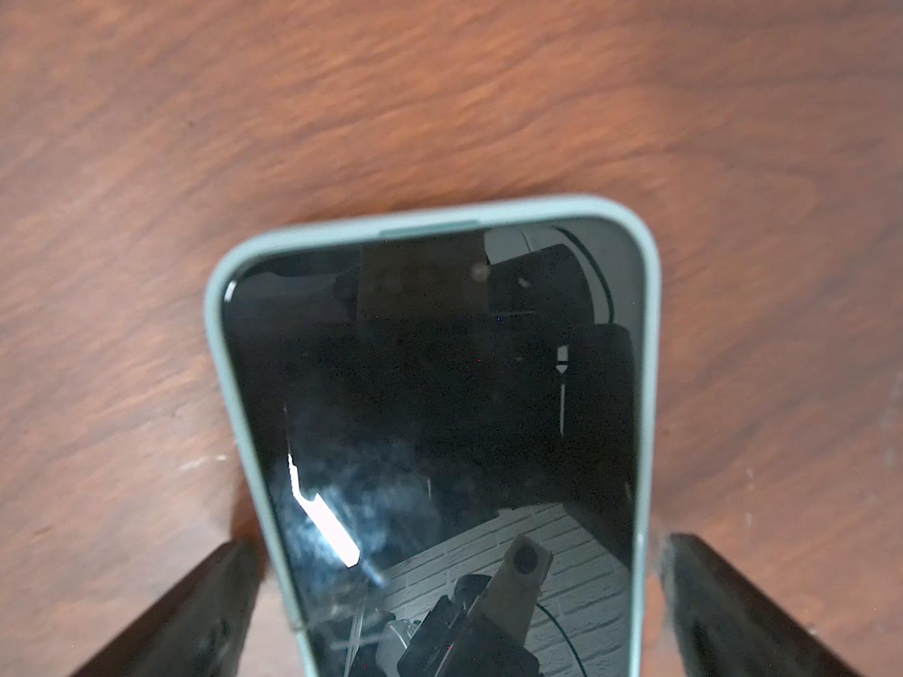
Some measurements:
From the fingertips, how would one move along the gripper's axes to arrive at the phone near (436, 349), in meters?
0.005 meters to the left; 0.046 meters up; 0.004 meters forward
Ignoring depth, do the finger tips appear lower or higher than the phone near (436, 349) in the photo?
lower
